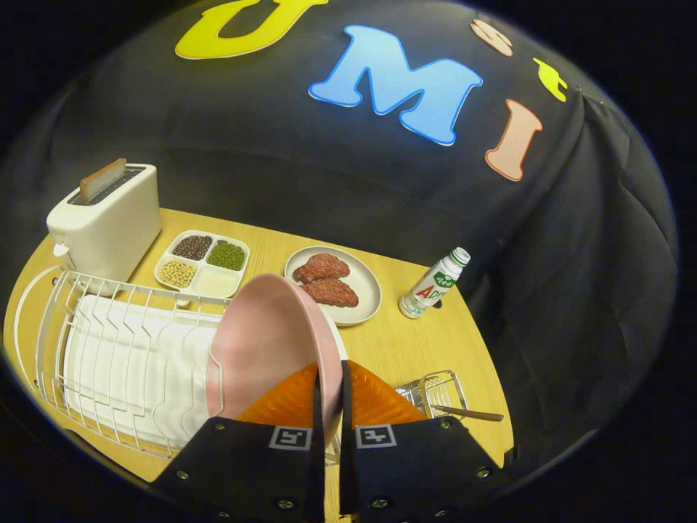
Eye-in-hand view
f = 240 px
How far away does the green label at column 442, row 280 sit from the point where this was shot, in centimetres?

42.2 cm.

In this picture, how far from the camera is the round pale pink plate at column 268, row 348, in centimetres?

19.9 cm.

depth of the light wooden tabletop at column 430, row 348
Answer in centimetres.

44.4 cm.

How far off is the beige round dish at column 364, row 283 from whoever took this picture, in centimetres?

50.7 cm.

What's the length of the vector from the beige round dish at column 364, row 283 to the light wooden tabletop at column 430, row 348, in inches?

8.4 in.

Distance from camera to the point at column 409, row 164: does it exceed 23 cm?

Yes.

